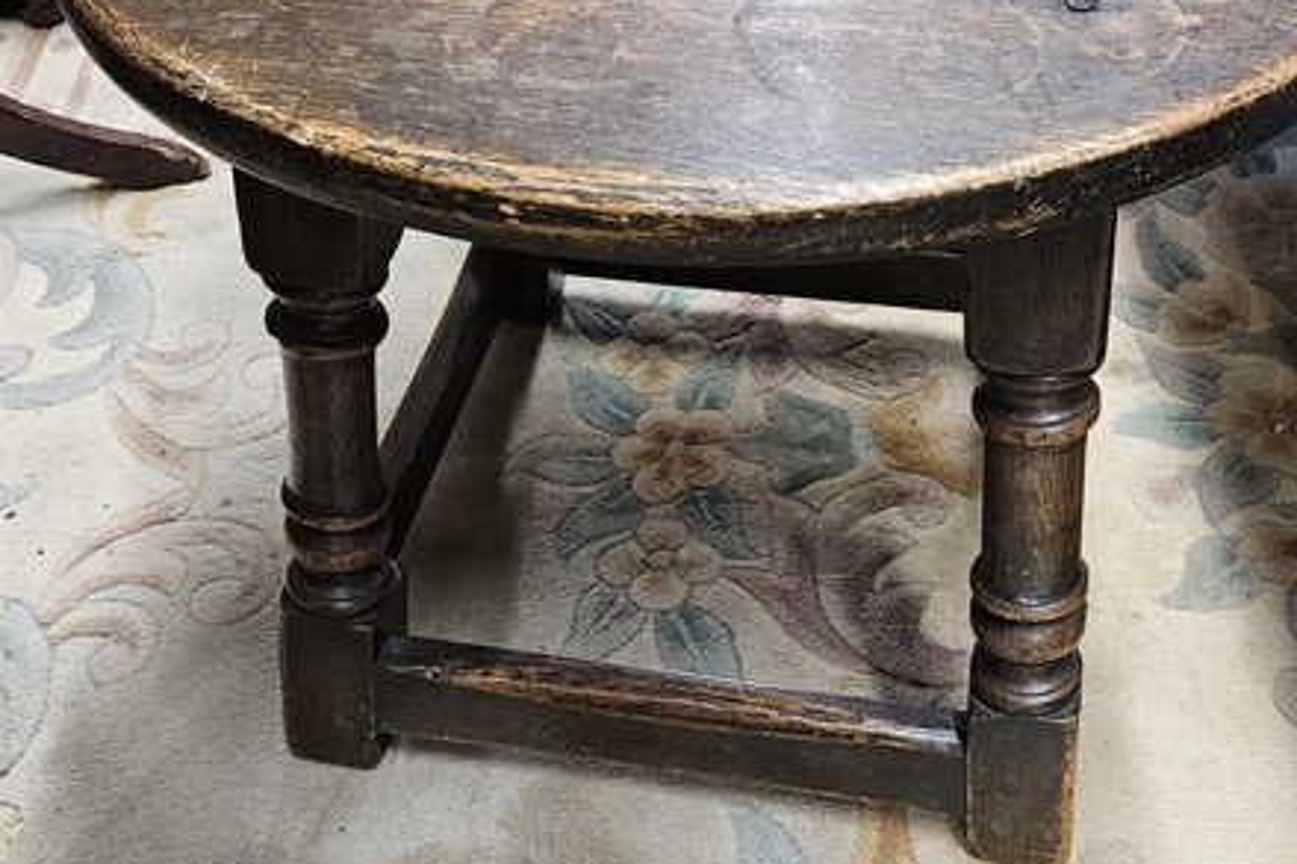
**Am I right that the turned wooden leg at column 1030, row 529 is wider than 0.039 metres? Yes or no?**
Yes

